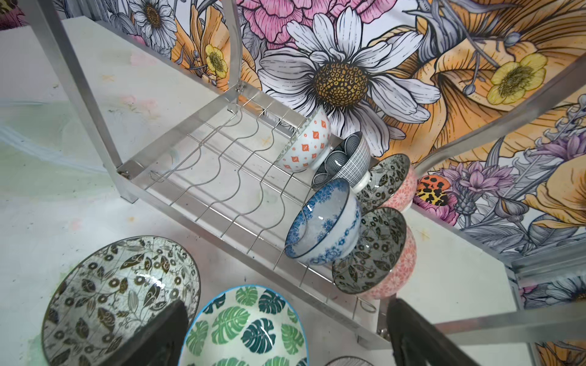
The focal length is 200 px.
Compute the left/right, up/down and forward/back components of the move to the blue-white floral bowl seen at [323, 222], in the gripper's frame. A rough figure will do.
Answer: Shift 6 cm to the right, 9 cm down and 20 cm forward.
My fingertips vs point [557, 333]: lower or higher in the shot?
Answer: The fingertips are higher in the shot.
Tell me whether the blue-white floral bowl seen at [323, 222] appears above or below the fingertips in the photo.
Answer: In the photo, the blue-white floral bowl seen at [323, 222] is above the fingertips.
